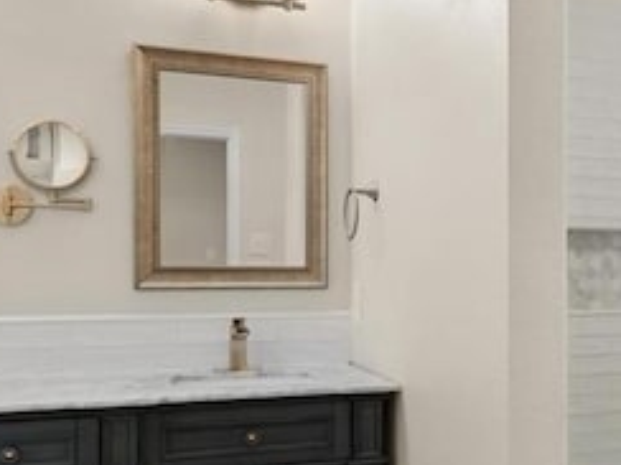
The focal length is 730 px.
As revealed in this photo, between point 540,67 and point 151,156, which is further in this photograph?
point 151,156

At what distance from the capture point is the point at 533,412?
1305 millimetres

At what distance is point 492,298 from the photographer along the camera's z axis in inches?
54.5

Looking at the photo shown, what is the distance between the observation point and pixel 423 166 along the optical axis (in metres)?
1.84

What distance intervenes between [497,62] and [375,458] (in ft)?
3.79

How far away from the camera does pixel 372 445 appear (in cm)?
200

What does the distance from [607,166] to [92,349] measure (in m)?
1.83

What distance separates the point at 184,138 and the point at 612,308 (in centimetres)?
161

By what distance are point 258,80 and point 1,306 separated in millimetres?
1072

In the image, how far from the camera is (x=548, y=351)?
131 centimetres

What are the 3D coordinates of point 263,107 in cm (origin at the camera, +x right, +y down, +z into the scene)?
(-14, -42, 259)

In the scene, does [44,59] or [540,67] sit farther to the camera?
[44,59]

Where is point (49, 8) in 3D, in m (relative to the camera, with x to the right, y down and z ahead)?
(-0.77, -0.68, 2.49)

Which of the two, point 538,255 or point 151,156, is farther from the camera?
point 151,156

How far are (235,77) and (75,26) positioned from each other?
496mm

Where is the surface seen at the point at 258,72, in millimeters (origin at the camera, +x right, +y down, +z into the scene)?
(-153, -539, 2586)

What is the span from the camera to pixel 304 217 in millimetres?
2582

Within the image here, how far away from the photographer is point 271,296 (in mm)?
2564

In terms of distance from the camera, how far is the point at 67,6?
2.50m

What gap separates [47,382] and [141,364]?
0.90 ft

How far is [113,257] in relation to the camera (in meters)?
2.49
